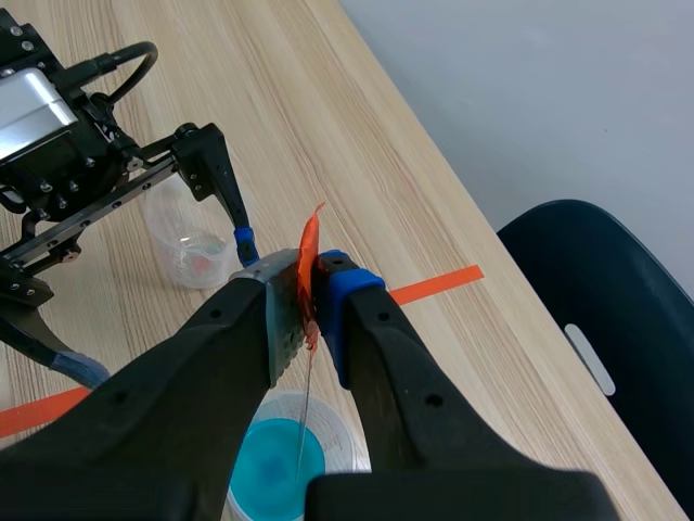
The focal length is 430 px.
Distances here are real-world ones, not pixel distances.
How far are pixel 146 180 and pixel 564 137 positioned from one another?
39.41 inches

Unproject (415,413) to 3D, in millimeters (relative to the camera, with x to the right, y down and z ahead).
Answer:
(9, 23, 63)

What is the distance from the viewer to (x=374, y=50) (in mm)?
906

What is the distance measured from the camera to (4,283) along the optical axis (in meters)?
0.220

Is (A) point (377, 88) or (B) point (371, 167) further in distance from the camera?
(A) point (377, 88)

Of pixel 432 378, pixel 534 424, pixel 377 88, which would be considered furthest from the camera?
pixel 377 88

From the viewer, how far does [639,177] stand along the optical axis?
105.2 centimetres

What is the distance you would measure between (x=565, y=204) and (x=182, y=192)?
50.9cm

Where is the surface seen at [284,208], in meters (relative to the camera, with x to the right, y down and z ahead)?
(-0.083, -0.060, 0.513)

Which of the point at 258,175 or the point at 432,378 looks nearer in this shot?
the point at 432,378

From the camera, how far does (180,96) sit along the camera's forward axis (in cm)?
55.8

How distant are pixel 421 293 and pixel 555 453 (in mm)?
223

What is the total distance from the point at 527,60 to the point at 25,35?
2.883ft

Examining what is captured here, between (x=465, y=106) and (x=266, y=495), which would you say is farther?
(x=465, y=106)

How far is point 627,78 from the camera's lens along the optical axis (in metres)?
0.862

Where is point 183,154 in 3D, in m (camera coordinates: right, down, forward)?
(-0.096, -0.059, 0.239)

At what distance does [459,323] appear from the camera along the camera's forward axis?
1.643 feet

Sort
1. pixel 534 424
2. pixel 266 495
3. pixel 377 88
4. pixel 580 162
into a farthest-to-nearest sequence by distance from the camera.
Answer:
pixel 580 162, pixel 377 88, pixel 534 424, pixel 266 495

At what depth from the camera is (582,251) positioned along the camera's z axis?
0.588m

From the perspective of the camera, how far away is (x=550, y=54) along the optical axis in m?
0.853

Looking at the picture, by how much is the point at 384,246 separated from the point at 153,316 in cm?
27.0

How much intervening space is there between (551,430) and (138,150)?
1.571 feet

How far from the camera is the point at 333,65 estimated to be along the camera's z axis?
696mm
